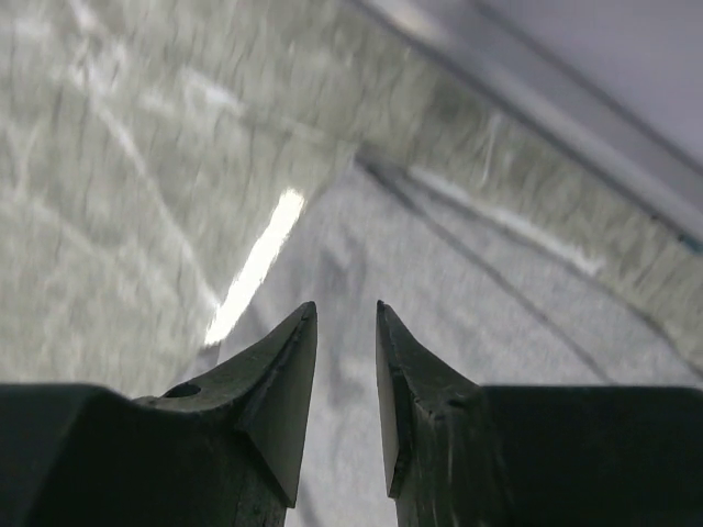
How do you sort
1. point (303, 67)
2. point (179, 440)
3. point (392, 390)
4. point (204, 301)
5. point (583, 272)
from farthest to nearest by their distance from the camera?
point (204, 301) → point (583, 272) → point (303, 67) → point (392, 390) → point (179, 440)

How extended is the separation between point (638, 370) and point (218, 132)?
0.796 ft

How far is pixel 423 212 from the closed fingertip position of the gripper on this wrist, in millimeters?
75

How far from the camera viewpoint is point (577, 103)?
206 mm

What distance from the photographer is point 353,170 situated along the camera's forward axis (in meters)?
0.198

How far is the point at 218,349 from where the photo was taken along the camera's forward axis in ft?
0.809

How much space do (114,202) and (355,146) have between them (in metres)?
0.127

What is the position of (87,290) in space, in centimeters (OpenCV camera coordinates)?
(-15.3, 1.6, 24.0)

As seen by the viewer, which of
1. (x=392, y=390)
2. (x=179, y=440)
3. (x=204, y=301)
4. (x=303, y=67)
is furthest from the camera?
(x=204, y=301)

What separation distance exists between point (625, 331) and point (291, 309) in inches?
6.74

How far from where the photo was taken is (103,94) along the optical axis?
0.197 meters

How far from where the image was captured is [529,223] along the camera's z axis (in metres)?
0.199

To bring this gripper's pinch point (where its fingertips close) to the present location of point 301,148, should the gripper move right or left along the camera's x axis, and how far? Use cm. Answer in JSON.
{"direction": "left", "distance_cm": 2.2}

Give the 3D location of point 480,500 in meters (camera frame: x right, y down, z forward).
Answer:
(0.009, 0.019, 0.034)

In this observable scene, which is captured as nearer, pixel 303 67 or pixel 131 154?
pixel 303 67

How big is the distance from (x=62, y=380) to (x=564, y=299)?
300 millimetres

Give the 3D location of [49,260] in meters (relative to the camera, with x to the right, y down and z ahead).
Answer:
(-0.171, 0.000, 0.235)

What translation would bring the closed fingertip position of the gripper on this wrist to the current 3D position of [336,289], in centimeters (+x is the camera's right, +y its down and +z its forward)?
(-0.7, -0.4, 7.2)

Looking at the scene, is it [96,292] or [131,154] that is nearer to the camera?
[131,154]

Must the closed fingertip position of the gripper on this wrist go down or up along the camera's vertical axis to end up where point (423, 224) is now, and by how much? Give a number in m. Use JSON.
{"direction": "up", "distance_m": 0.036}

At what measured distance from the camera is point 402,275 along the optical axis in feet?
0.702

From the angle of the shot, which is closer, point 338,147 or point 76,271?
point 338,147

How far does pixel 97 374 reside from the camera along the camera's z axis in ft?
0.868

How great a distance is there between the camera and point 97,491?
0.114ft

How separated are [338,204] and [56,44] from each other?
0.473ft

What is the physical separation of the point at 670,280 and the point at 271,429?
20.6 cm

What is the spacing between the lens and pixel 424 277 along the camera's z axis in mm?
213
